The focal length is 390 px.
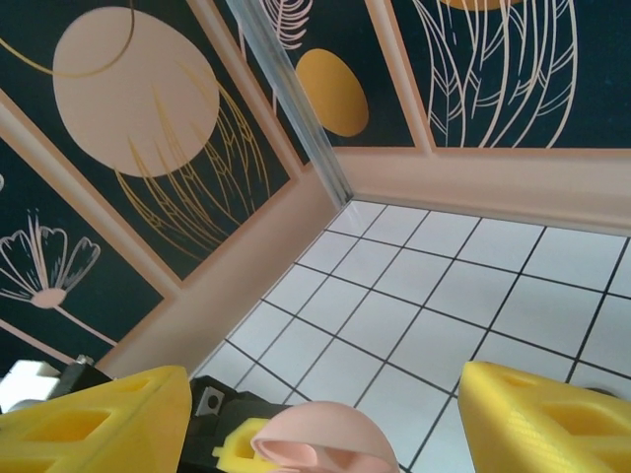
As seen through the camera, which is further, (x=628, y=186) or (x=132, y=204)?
(x=132, y=204)

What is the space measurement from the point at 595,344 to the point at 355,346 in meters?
0.295

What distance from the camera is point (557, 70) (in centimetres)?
45.7

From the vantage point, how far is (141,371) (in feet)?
2.260

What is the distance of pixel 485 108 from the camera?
0.553m

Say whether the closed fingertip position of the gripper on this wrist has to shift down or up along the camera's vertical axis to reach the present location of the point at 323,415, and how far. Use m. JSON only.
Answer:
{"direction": "down", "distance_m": 0.019}

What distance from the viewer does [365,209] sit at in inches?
32.48

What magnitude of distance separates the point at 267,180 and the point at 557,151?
1.677ft

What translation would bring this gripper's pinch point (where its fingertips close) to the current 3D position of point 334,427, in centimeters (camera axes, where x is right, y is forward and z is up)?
(0.4, 2.3, -2.1)

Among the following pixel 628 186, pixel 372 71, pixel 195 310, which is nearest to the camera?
pixel 628 186

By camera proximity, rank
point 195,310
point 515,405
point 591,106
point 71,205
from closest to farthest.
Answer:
point 515,405 → point 591,106 → point 71,205 → point 195,310

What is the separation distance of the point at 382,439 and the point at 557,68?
1.668 feet

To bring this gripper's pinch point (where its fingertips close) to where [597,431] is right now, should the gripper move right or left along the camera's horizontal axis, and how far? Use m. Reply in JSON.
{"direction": "right", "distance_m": 0.047}

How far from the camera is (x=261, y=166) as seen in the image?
790 mm

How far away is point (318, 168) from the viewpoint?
876 mm

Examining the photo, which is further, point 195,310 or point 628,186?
point 195,310

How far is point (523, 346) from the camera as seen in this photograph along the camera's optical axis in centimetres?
46.5

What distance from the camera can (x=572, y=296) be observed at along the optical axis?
0.482 metres

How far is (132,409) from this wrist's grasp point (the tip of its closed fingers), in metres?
0.042

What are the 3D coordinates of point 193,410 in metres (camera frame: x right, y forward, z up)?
(-0.056, 0.177, -0.078)

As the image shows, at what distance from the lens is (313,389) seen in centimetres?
55.3

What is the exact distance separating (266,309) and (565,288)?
478 millimetres

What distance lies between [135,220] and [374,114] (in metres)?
0.455

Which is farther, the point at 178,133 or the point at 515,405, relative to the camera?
the point at 178,133

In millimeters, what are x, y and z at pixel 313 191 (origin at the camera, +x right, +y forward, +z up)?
(-5, 888, 111)

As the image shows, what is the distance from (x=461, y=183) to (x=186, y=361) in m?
0.602

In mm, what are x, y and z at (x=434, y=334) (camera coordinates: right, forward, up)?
(163, 532, -129)
